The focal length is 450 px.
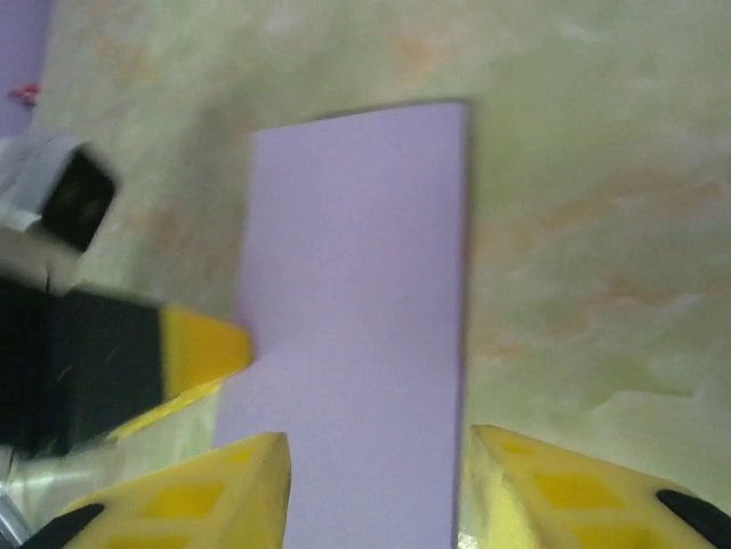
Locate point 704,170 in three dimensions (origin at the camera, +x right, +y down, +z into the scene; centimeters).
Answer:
(9.9, -3.1, 12.9)

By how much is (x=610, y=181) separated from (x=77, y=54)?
0.580m

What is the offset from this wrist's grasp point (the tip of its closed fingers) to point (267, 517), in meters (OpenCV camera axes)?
(-0.019, 0.006, -0.016)

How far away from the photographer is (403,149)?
19.7cm

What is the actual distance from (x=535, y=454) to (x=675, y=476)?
7.9cm

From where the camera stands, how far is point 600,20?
15.3 centimetres

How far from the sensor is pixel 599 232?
0.144m

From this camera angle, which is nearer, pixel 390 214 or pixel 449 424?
pixel 449 424

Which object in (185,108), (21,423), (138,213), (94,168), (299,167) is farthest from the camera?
(138,213)

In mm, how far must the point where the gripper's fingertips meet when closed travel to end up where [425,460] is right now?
88

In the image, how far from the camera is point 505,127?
169mm

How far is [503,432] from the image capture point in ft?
0.283

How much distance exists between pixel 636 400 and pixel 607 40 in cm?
11.9

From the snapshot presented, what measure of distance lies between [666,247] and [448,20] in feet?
0.430

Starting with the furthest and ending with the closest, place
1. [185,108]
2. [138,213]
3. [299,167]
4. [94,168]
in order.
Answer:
[138,213]
[185,108]
[299,167]
[94,168]

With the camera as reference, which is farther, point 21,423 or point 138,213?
point 138,213

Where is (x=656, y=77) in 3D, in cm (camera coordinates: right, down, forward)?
(9.2, -6.3, 14.0)

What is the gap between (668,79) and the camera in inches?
5.43

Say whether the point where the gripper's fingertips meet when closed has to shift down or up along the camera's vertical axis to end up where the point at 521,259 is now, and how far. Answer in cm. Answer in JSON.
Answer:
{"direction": "up", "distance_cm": 4.2}

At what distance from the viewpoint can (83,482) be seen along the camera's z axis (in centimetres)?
34.2

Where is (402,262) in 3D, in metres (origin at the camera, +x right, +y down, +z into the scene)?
(0.014, -0.005, 0.190)

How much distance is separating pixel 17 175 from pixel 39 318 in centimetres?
6.1

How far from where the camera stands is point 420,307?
18.1 centimetres

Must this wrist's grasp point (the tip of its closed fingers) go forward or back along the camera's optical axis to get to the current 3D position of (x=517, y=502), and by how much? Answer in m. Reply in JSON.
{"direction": "back", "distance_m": 0.031}

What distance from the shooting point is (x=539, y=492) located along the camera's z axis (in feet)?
0.214

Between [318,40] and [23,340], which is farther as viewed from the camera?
[318,40]

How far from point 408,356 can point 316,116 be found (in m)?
0.136
